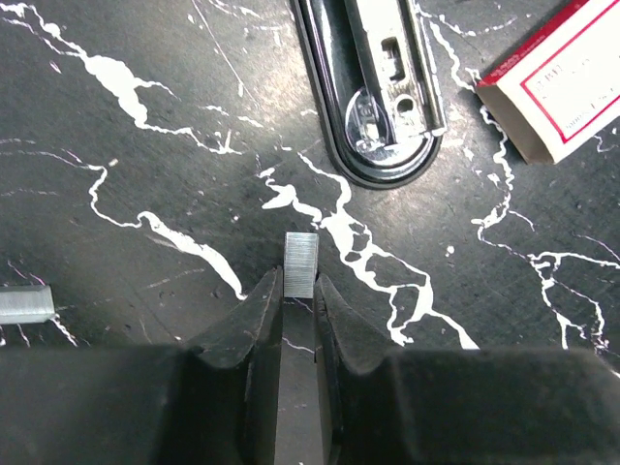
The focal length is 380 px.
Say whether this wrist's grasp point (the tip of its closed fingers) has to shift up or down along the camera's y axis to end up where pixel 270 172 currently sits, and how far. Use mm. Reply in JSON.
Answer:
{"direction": "up", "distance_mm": 42}

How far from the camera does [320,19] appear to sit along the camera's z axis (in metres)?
0.131

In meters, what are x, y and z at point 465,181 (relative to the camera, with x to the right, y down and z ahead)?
(0.063, -0.021, 0.146)

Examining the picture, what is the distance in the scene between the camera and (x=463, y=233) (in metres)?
0.150

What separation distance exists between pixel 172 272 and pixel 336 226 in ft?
0.219

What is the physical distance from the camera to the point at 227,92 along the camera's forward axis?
0.135 metres

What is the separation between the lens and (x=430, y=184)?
14.5 cm

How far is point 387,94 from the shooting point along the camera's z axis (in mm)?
109

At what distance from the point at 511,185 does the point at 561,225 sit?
0.092 ft

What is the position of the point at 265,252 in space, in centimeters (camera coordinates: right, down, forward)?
(-1.4, 0.7, 14.9)

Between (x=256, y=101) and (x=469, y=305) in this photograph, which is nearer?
(x=256, y=101)

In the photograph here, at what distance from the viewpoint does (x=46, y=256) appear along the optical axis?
0.146 metres

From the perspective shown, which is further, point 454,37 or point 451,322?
point 451,322

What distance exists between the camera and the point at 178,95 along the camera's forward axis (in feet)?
0.443

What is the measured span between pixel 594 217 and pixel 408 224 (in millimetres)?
76

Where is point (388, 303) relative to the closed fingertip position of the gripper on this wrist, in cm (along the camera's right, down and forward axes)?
(3.7, 0.9, 0.6)

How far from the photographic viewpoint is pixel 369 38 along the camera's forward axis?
0.106 meters

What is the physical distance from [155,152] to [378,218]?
0.087 metres

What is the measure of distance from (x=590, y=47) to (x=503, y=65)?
0.025m

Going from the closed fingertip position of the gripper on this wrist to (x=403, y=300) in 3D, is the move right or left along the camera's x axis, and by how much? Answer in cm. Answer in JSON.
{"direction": "right", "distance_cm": 4.3}

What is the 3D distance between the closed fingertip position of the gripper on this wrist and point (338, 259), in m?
0.019

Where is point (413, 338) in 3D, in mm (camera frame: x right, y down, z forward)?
(46, 44, 159)

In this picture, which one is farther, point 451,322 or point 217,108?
point 451,322

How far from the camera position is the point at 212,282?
151mm

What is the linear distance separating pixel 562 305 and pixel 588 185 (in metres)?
0.051
